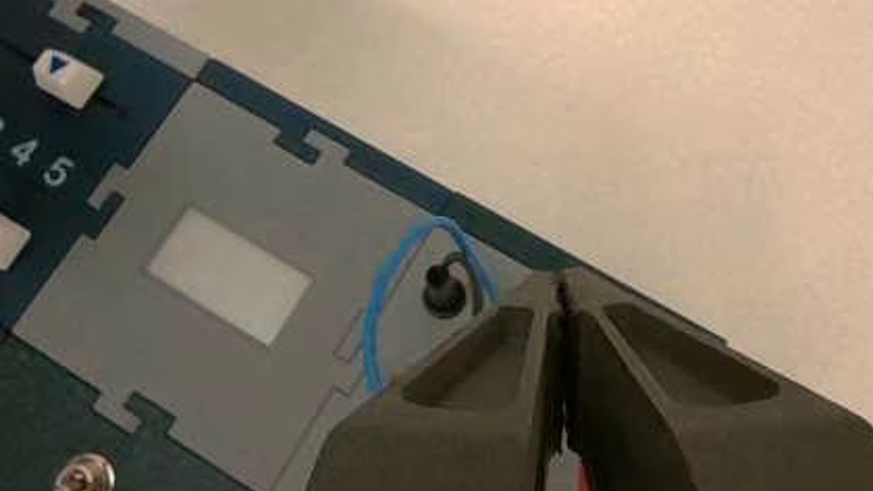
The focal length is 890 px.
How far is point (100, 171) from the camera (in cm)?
29.4
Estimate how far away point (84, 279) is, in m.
0.282
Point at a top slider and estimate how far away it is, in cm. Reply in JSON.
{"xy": [69, 78], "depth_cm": 29.6}
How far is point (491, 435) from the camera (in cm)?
8.2
